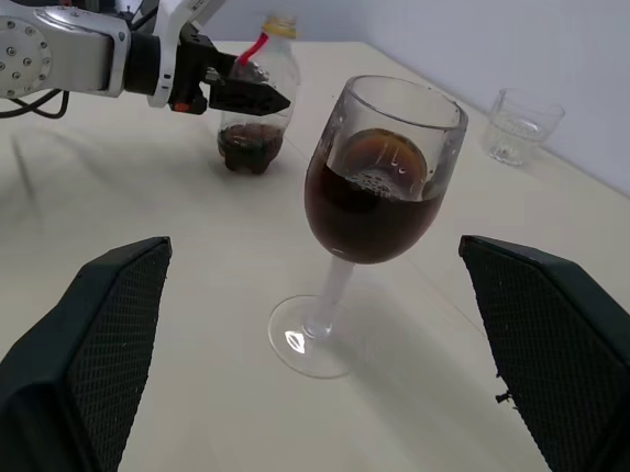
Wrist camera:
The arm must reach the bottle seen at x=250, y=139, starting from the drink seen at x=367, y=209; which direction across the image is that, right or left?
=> Left
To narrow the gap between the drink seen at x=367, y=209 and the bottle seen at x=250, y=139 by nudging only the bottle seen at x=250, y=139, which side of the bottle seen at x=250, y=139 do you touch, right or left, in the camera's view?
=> Left
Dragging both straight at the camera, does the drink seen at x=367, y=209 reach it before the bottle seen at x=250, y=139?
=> Yes
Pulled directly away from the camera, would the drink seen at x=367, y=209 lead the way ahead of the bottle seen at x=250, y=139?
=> No
